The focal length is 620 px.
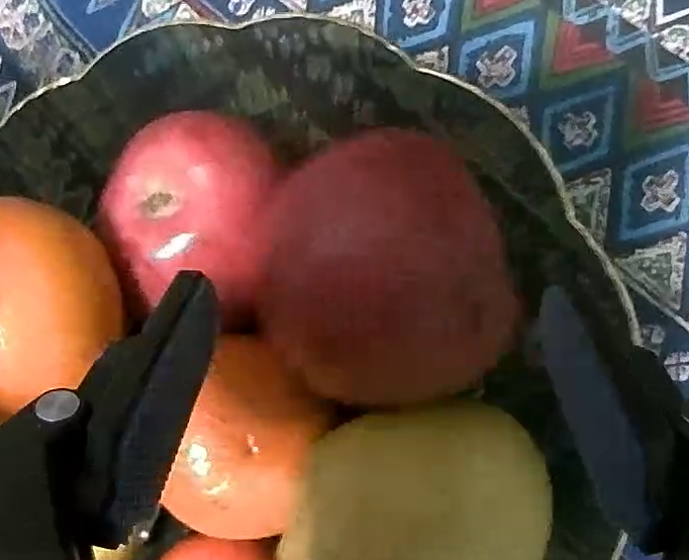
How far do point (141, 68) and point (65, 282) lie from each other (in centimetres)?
8.7

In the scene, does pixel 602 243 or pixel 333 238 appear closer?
pixel 333 238

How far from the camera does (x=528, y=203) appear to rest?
161 mm

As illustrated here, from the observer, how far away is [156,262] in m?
0.174

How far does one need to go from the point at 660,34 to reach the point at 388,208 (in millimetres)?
123

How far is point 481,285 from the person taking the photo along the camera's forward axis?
15.1cm

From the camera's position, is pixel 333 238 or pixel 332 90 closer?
pixel 333 238

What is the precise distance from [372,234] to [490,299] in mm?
34

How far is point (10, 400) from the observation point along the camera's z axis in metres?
0.140

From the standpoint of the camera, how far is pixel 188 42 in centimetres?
18.9

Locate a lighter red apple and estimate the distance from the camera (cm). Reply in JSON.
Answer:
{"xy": [189, 195], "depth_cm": 17.0}

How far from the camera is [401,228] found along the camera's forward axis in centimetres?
14.7

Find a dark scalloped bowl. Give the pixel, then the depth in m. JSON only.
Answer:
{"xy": [78, 104], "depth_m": 0.201}

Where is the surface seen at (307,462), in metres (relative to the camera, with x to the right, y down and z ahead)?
(-0.010, 0.048, 0.159)

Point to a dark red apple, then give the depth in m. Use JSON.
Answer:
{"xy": [391, 266], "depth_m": 0.146}

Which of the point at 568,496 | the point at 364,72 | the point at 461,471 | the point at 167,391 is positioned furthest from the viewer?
the point at 364,72

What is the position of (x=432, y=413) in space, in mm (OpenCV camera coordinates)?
(22, 34, 155)

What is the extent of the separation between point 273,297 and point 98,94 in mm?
101

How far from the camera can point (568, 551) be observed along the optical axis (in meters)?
0.151

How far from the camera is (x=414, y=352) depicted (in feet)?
0.493
